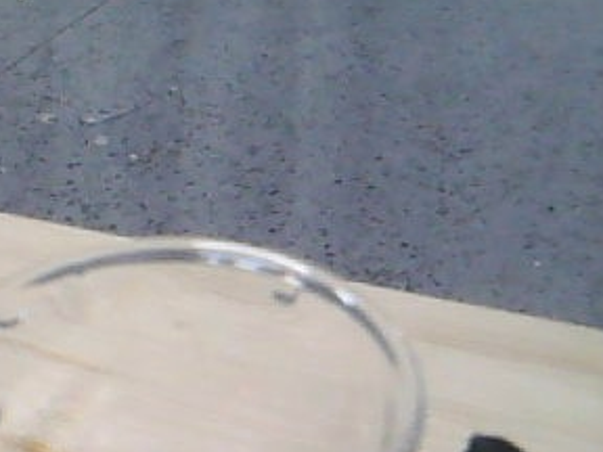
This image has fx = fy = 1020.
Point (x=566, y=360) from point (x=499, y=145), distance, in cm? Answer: Roughly 13.9 cm
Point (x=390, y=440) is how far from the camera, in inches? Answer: Roughly 7.2 in
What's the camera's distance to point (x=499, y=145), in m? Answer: Roughly 0.332 m
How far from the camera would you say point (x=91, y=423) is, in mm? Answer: Roughly 149 mm
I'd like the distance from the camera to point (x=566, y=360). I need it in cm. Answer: Roughly 20.3 cm
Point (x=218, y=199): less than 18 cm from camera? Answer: Nope
